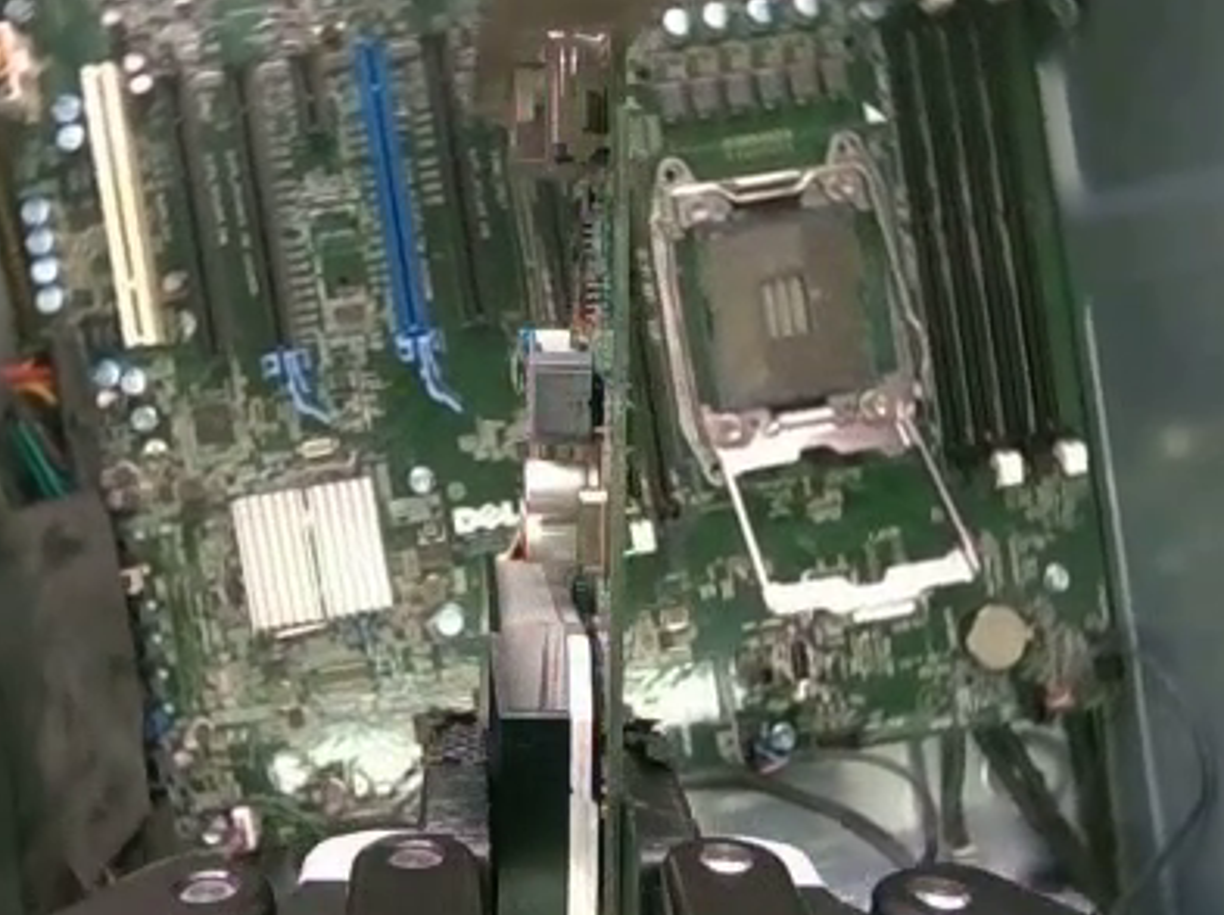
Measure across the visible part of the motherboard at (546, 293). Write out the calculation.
Real span ≈ 31.1 cm
Edges: (66, 383), (1049, 200)
Apparent span = √((1049 - 66)² + (383 - 200)²) = 1000 px
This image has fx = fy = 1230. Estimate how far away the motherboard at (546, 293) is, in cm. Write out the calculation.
Depth = focal length × real span / apparent span = 1230 × 31.1 / 1000 = 38.3 cm
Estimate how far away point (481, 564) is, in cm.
38.6
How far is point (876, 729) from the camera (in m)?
0.391
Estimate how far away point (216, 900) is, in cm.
9.5
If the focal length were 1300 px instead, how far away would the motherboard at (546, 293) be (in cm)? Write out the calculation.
Depth = focal length × real span / apparent span = 1300 × 31.1 / 1000 = 40.4 cm
